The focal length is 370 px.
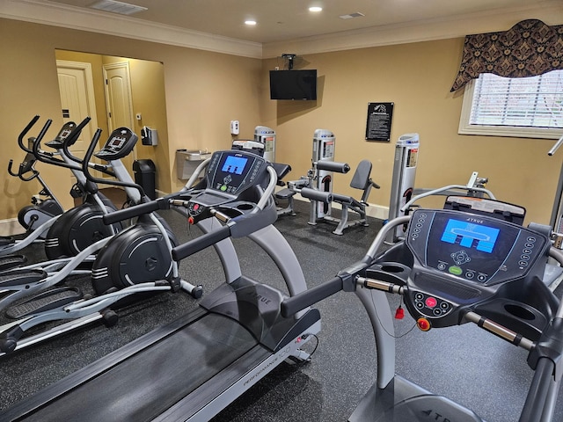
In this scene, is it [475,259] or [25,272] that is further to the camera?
[25,272]

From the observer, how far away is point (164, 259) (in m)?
2.97

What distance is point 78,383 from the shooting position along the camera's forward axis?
1.91 meters

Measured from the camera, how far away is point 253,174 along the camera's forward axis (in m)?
2.24

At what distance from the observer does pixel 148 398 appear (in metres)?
1.81

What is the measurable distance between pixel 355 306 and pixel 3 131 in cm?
436

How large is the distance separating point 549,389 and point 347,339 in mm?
1703

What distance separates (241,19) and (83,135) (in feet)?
12.2

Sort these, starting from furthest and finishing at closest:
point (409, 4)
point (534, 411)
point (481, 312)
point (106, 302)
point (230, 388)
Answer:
point (409, 4) → point (106, 302) → point (230, 388) → point (481, 312) → point (534, 411)

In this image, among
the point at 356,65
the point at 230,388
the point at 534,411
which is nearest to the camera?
the point at 534,411

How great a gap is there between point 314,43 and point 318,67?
1.17 feet

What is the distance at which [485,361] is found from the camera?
7.77 feet

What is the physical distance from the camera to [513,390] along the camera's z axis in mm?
2115

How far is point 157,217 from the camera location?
2.97 m

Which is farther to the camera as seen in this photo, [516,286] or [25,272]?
[25,272]

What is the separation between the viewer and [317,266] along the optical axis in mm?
3768

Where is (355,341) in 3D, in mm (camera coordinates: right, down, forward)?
(514, 903, 2533)

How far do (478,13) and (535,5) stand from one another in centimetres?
54

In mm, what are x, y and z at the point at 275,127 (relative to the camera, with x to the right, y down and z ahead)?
(-104, -1526, 6652)

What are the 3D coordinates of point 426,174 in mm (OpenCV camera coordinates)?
(1969, -497, 4984)

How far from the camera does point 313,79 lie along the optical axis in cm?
577

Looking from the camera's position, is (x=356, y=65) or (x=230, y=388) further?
(x=356, y=65)

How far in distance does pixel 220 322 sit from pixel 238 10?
3513mm
